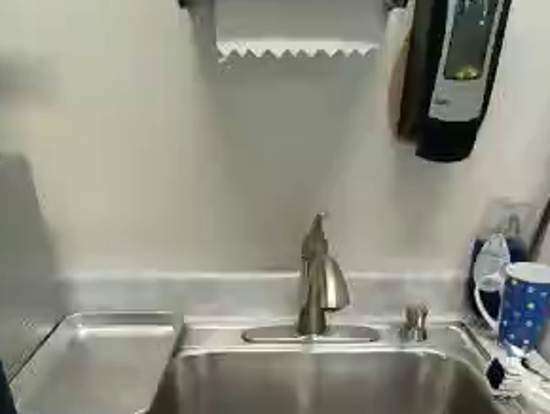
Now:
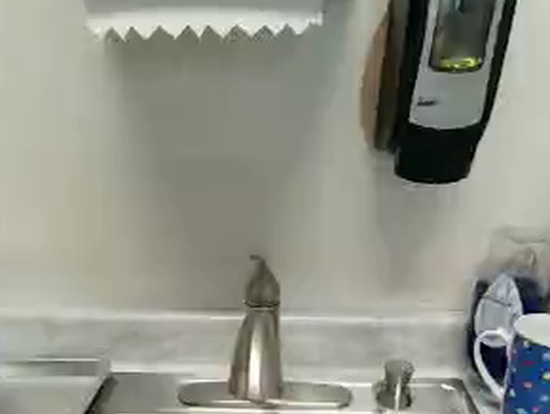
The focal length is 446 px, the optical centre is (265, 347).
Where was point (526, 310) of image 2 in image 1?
[513, 260]
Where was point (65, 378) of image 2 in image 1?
[148, 327]
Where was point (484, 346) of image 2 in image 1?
[482, 291]
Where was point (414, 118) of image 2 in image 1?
[432, 113]
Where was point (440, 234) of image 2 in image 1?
[446, 205]
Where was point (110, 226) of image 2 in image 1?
[186, 202]
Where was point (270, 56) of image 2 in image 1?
[320, 67]
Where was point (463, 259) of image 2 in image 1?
[463, 224]
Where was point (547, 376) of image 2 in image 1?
[530, 306]
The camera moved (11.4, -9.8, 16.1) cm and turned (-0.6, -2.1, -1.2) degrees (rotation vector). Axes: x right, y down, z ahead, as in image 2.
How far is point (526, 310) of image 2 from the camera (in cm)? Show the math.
In image 1: (513, 260)
Lens distortion: small
Corrected for the turn = (513, 260) rotated by (0.6, 2.1, 1.2) degrees = (537, 259)
Parallax in y = 259 − 310 = -51 px
Pixels from centre = 259 − 347 = -88 px
Depth = (focal length × move down − pixels from centre × move ahead) / parallax = (446 × (-9.8) − (-88) × 16.1) / (-51) = (-4370.8 − (-1416.8)) / (-51) = -2954 / (-51) = 57.9 cm
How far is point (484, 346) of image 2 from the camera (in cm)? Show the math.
In image 1: (482, 291)
Lens distortion: small
Corrected for the turn = (482, 291) rotated by (0.6, 2.1, 1.2) degrees = (504, 290)
Parallax in y = 290 − 346 = -56 px
Pixels from centre = 290 − 347 = -57 px
Depth = (focal length × move down − pixels from centre × move ahead) / parallax = (446 × (-9.8) − (-57) × 16.1) / (-56) = (-4370.8 − (-917.7)) / (-56) = -3453.1 / (-56) = 61.7 cm
